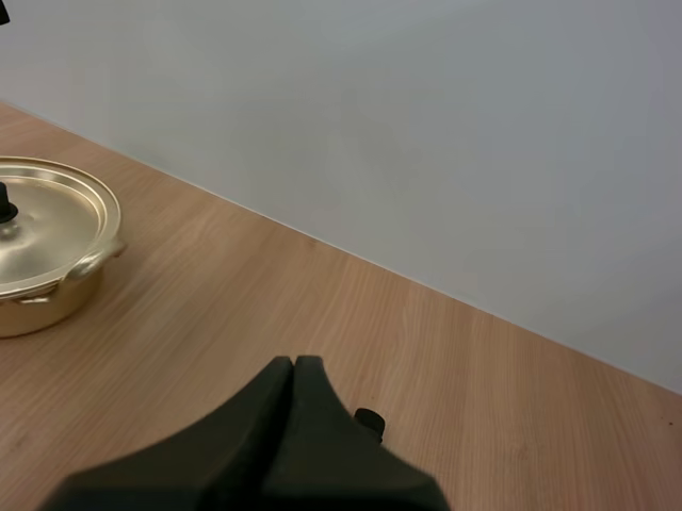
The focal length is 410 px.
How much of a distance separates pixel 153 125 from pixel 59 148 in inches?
5.13

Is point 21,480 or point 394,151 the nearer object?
point 21,480

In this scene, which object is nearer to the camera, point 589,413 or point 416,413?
point 416,413

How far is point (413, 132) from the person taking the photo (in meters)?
0.406

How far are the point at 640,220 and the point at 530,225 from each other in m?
0.097

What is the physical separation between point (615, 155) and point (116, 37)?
1.688 ft

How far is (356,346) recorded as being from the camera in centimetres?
41.5

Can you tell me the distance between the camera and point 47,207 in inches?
13.65

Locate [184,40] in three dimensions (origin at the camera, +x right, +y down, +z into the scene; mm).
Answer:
(-163, -225, 420)

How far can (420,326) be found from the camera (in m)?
0.461

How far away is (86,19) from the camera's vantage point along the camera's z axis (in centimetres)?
43.9

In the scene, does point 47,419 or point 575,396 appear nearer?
point 47,419

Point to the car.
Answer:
[370,423]

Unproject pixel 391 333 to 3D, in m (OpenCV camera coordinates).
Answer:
(0.051, 0.079, 0.441)

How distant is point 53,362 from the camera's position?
1.051ft

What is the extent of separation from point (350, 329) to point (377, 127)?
20.8 cm

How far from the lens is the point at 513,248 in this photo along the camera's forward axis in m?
0.447

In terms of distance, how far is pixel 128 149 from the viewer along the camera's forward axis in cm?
53.1
